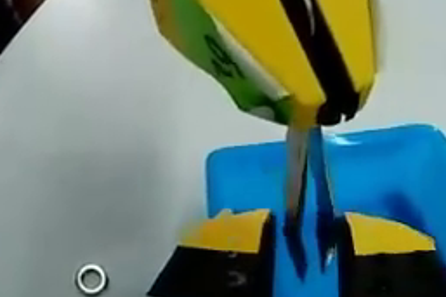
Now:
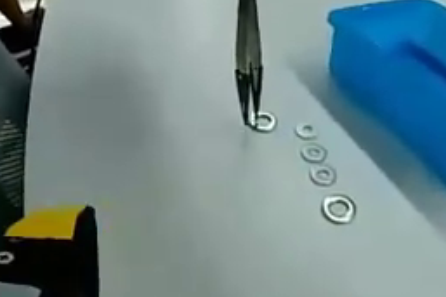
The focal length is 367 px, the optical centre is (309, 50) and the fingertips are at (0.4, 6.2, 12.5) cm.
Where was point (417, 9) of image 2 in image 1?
[415, 144]
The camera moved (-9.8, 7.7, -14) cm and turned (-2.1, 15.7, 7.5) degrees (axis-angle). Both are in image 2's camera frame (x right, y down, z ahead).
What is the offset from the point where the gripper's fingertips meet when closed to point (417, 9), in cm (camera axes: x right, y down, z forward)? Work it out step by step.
Same point in image 1: (415, 144)
Lens distortion: small
With the camera's turn undone = (415, 144) rotated by (2.1, -15.7, -7.5) degrees = (321, 119)
Parallax in y = 119 - 9 = 110 px
Pixels from centre = 119 - 50 = 69 px
Depth = (focal length × move down - pixels from centre × move ahead) / parallax = (367 × 7.7 - 69 × (-14)) / 110 = (2825.9 - (-966)) / 110 = 3791.9 / 110 = 34.5 cm
Right of the camera ≈ 10.5 cm
Down from the camera ≈ -4.0 cm
From the fingertips = (right, down, depth) - fingertips = (10.5, -4.0, 34.5) - (0.4, 6.2, 12.5) = (10.1, -10.2, 22.0) cm
Between the fingers? no
